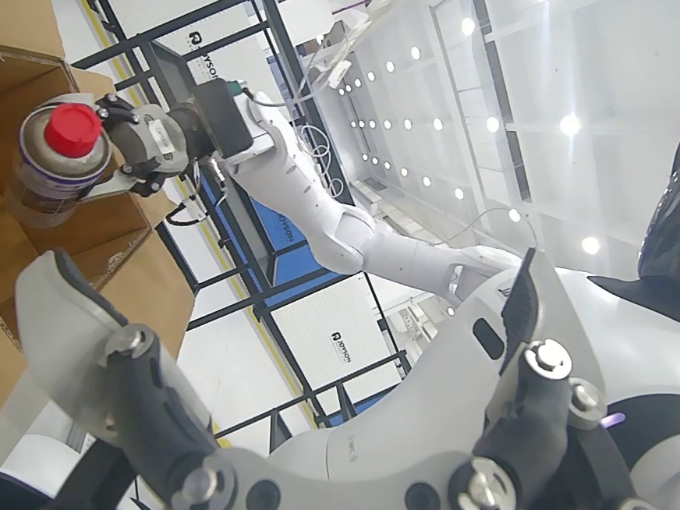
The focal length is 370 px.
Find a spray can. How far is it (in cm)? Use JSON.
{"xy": [63, 157], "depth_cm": 28.6}
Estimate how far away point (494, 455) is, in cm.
6.5
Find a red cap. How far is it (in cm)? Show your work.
Position in the image: (73, 128)
Edges: (60, 154), (85, 104)
Apparent span = √((85 − 60)² + (154 − 104)²) = 56 px
Real span ≈ 4.3 cm
Depth = focal length × real span ÷ apparent span = 370 × 4.3 ÷ 56 = 28.4 cm
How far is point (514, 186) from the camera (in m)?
5.988
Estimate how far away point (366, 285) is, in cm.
357.6
